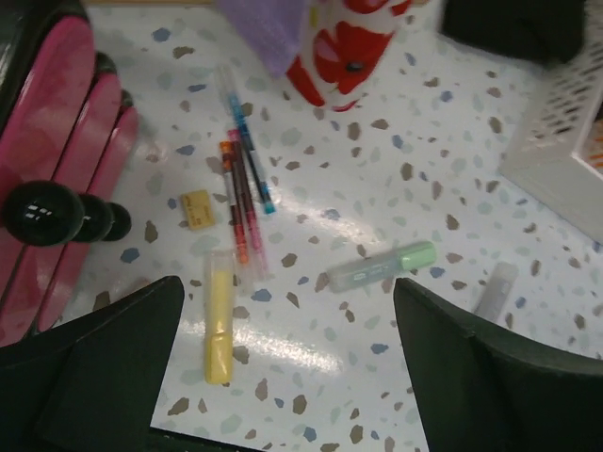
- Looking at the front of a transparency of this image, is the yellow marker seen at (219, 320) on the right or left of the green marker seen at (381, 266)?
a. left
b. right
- a. left
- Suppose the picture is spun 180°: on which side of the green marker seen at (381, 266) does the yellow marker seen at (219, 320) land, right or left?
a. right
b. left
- a. right
